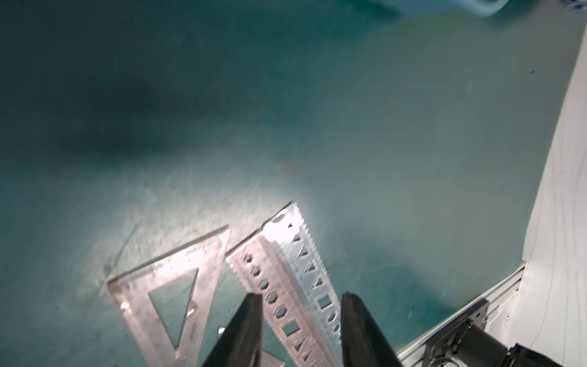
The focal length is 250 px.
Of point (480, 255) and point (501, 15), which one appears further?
point (480, 255)

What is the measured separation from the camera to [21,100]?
10.6 centimetres

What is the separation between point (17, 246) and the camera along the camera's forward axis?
0.392ft

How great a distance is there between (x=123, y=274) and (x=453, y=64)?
0.33m

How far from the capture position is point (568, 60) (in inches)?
16.09

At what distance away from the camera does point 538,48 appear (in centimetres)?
33.9

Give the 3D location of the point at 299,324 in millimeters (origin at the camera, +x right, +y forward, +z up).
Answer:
(6, 230, -119)

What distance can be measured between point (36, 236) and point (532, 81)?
56.6 centimetres

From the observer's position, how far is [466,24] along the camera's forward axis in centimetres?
24.1

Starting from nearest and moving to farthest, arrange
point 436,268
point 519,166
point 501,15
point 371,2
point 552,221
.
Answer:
1. point 371,2
2. point 501,15
3. point 436,268
4. point 519,166
5. point 552,221

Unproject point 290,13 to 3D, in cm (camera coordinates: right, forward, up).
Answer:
(-0.2, 15.0, 10.0)

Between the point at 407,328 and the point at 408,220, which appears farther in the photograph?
the point at 407,328

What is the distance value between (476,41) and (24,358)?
1.397ft

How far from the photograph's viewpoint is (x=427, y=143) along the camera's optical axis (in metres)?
0.26

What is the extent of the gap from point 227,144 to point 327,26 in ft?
0.34

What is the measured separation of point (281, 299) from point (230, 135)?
13.3 centimetres

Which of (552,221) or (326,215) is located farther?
(552,221)

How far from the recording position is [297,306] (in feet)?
0.73

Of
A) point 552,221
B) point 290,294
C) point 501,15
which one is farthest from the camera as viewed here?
point 552,221

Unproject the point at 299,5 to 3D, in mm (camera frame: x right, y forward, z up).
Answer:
(4, 152, 106)

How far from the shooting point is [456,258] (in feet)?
1.22

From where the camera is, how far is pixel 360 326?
0.252ft

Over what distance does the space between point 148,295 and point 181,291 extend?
0.02 metres
